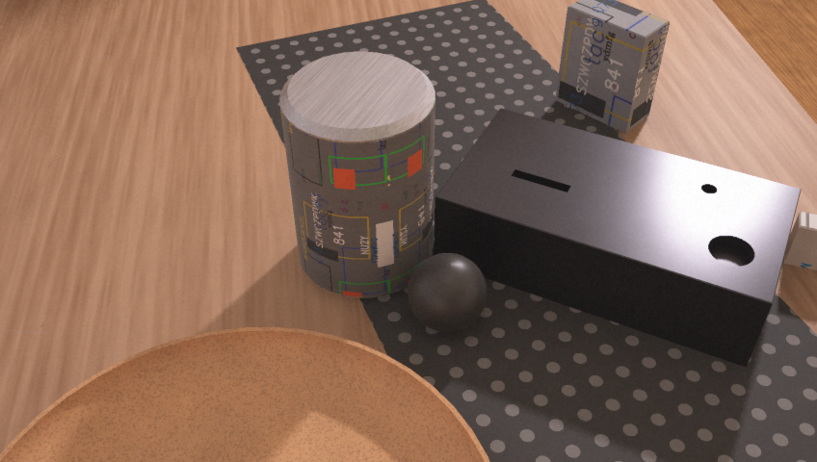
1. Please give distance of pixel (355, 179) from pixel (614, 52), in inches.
9 inches.
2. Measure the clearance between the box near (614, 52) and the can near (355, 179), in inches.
6 inches.
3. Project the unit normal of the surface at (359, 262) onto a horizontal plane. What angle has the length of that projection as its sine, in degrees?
90°.
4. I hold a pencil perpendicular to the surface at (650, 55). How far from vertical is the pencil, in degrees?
90°.
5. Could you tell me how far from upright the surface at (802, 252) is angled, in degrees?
0°.
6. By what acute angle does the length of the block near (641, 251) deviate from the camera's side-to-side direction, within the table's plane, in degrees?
26°.
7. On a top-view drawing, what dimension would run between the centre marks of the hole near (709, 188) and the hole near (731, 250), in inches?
2 inches.
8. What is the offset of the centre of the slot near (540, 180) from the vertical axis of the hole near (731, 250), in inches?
4 inches.
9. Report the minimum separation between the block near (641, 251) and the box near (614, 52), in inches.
3 inches.
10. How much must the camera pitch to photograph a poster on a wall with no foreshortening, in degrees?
43°.
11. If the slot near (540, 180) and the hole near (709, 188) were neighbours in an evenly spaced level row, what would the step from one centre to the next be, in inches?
3 inches.
